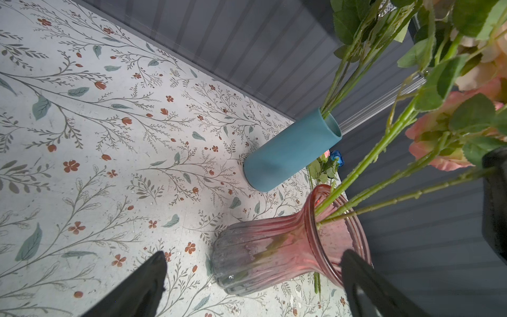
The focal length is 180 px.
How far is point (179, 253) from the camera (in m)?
0.275
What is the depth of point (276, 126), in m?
0.635
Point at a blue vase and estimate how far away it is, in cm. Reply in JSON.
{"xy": [291, 153], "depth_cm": 34.6}
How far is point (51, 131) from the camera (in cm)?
24.4
